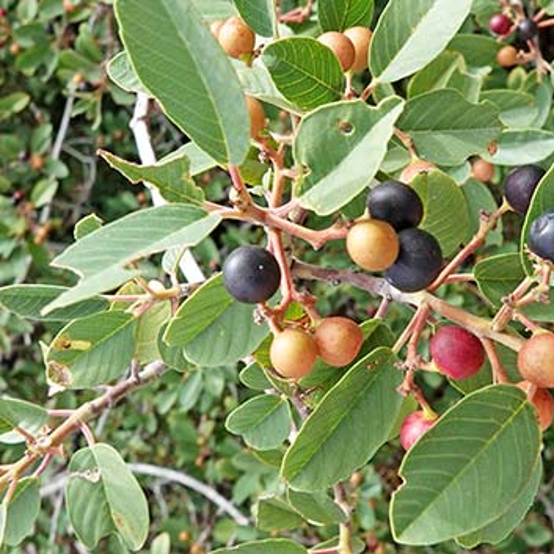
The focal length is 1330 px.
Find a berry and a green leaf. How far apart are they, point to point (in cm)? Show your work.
Berry: pixel (416, 261), depth ≈ 23.2 cm
Green leaf: pixel (129, 247), depth ≈ 21.2 cm
Gap across the image ≈ 4.7 cm
Depth gap = 23.2 - 21.2 = 2.0 cm
Total distance = √(gap across the image² + depth gap²) = √(4.7² + 2.0²) = 5.1 cm
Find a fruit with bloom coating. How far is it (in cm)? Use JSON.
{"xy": [457, 352], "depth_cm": 24.2}
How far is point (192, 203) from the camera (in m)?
0.229
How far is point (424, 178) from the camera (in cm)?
25.9
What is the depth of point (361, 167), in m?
0.218
